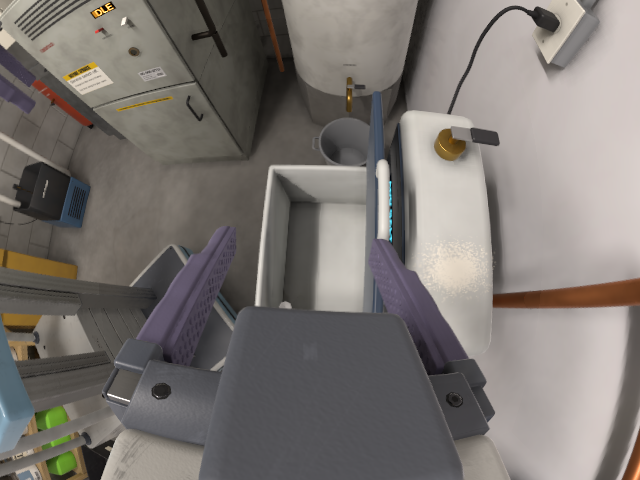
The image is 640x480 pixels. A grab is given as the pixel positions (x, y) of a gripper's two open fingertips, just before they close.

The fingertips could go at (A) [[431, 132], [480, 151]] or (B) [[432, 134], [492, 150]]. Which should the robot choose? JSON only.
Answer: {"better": "B", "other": "finger_hits_object"}

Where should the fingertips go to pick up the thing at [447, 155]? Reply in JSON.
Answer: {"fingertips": [[436, 121], [481, 166]]}

